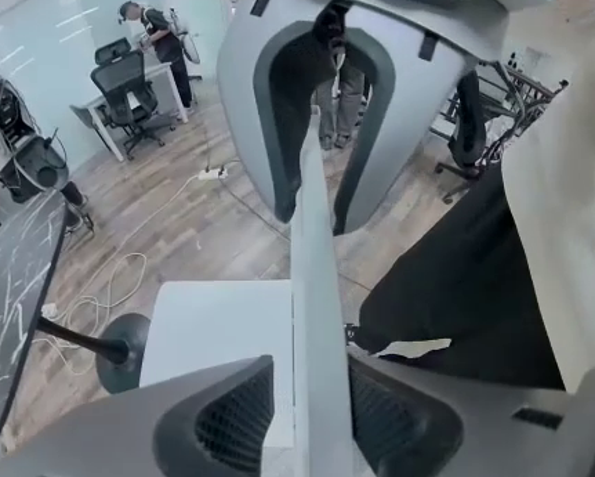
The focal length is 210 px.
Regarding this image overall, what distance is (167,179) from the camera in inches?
60.91

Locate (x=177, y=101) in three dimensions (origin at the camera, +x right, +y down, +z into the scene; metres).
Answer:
(-1.379, -1.598, 2.015)

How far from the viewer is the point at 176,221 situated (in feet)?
4.129

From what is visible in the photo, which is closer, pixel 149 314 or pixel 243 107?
pixel 243 107

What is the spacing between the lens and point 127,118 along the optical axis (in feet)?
5.049

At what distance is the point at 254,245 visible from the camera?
112.8 centimetres

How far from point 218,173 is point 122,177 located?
1117 millimetres

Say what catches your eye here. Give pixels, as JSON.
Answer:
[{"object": "thin white backrest", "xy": [319, 320]}]

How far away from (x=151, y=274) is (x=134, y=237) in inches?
15.05

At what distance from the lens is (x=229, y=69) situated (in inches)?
2.99

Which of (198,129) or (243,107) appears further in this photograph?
(198,129)

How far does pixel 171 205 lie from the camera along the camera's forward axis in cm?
135.2

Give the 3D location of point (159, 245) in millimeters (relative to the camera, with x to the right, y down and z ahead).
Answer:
(-850, 31, 1155)

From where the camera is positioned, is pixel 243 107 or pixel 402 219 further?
pixel 402 219

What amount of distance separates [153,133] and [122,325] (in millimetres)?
2243

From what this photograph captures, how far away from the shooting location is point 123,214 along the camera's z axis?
1349 mm

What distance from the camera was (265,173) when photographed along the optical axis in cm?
9.7

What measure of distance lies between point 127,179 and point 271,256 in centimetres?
169.5
